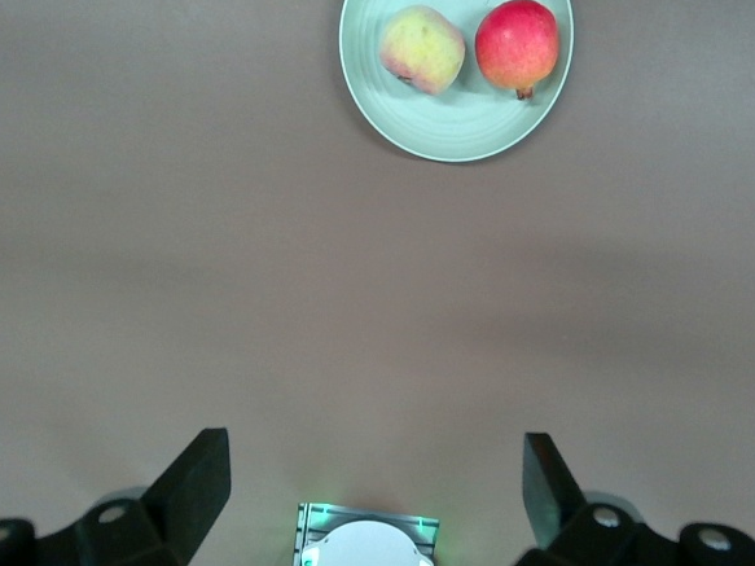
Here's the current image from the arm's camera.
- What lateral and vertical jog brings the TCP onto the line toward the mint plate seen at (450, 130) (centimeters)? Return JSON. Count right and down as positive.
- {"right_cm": 5.2, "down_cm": -15.4}
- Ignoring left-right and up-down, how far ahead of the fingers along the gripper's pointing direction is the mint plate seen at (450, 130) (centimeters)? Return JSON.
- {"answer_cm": 38.2}
